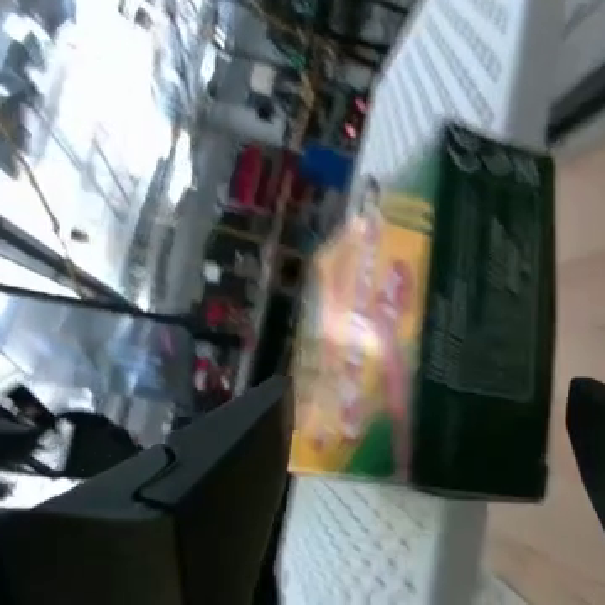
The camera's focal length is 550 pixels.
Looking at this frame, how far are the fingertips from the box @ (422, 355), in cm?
1.9 cm
